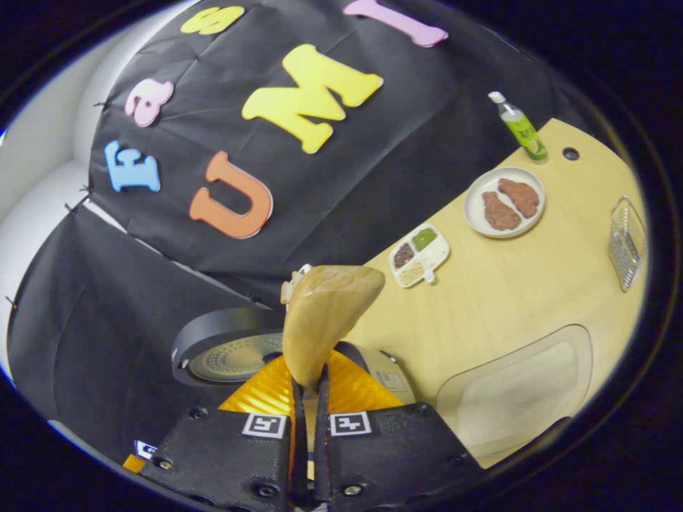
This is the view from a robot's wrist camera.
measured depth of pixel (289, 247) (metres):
0.81
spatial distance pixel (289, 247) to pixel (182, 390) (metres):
0.99
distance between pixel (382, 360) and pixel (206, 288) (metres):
0.74
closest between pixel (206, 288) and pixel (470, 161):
pixel (470, 161)
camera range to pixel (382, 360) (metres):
0.37
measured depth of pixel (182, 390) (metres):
0.74
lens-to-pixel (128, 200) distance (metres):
0.56
